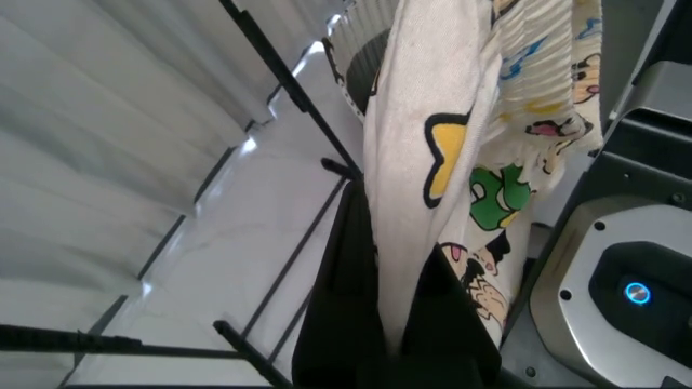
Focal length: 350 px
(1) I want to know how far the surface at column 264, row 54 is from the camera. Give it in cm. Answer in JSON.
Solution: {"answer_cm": 76.2}
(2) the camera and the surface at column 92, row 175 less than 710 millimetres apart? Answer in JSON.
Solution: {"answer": false}
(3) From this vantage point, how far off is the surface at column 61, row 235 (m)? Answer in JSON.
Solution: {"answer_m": 1.217}
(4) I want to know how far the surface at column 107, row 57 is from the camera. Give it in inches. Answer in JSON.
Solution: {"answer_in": 44.0}
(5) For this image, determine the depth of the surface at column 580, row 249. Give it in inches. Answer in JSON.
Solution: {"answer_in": 9.6}
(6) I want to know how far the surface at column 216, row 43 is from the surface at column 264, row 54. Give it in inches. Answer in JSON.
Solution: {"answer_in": 27.6}
